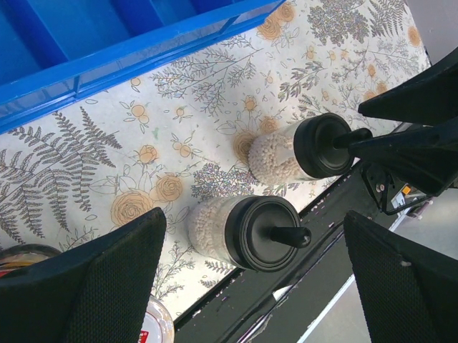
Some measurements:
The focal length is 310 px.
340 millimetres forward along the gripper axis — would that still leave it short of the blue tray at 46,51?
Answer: no
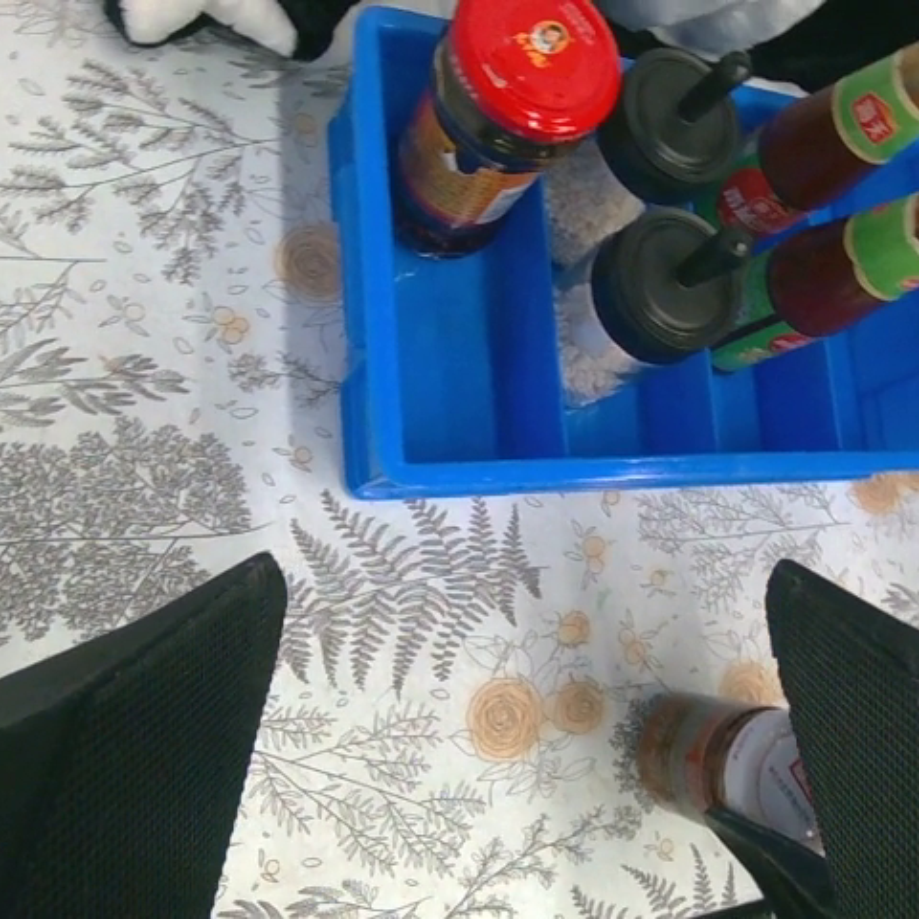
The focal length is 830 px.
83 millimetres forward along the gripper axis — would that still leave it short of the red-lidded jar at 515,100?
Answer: yes
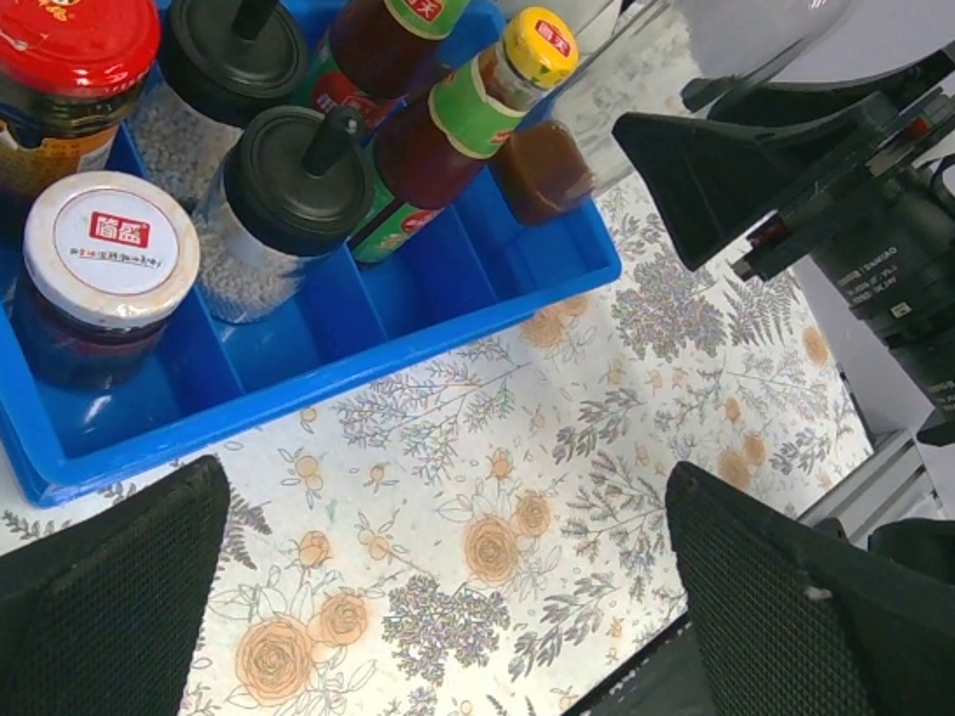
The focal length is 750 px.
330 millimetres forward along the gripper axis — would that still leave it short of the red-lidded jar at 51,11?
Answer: no
